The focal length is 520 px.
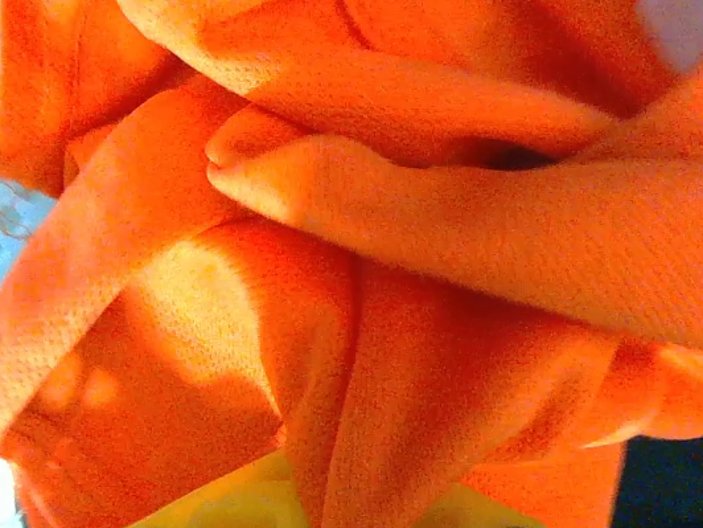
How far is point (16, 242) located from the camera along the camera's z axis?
141mm

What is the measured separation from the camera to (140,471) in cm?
11.0

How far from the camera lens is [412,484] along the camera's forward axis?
61 mm

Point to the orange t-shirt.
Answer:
[403, 229]

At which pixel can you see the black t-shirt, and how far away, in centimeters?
(681, 522), 15.2 centimeters

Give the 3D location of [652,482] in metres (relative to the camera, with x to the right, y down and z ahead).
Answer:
(0.088, 0.064, 0.153)

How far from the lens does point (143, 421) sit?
4.35 inches

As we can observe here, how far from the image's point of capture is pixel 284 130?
0.086m

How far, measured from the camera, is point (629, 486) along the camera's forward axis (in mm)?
151

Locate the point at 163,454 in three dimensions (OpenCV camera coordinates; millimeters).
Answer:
(-41, 42, 110)

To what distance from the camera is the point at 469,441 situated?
0.205 feet

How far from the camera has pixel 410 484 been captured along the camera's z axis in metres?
0.061
